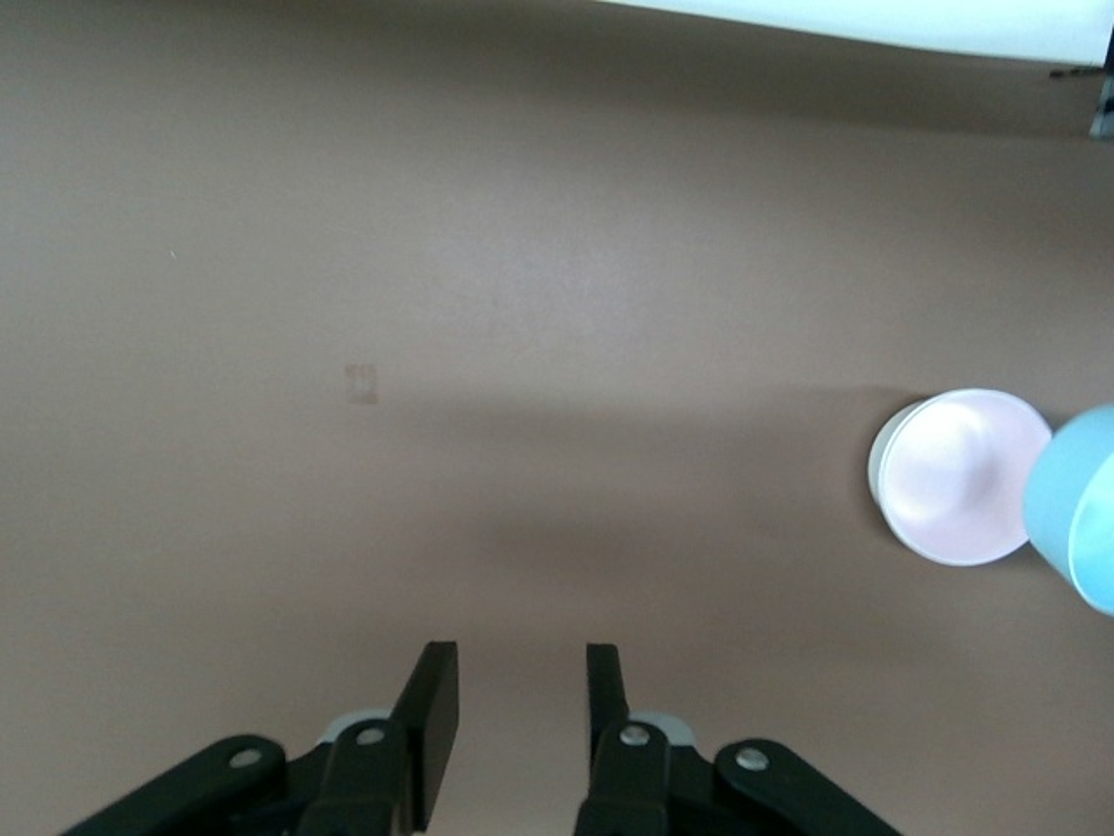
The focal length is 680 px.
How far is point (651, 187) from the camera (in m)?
0.473
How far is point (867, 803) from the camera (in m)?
0.529
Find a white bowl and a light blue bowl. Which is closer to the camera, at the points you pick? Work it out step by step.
White bowl: at (952, 457), depth ≈ 48.9 cm
Light blue bowl: at (1069, 492), depth ≈ 39.5 cm
Compare the depths: 39.5 < 48.9
Closer to the camera: light blue bowl
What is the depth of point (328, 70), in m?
0.465
